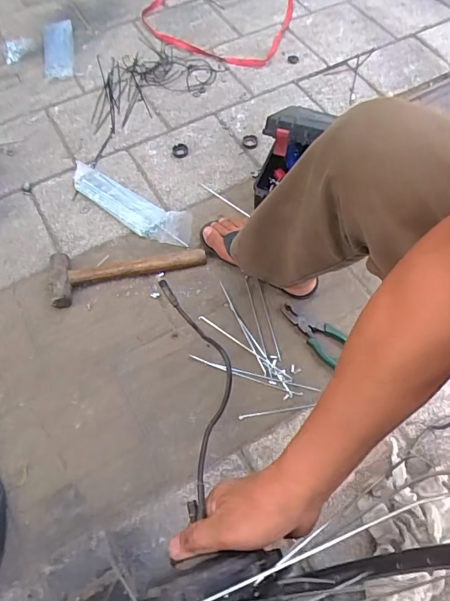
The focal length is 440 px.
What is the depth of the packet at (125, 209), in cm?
96.4
